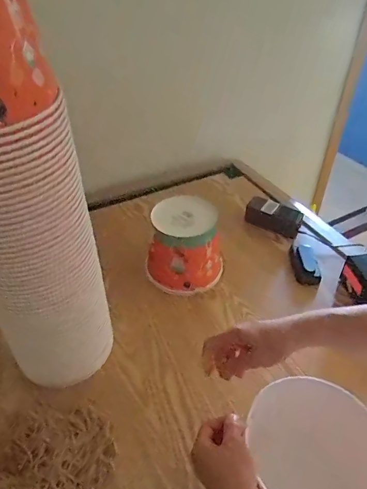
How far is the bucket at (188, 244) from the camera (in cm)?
77.0
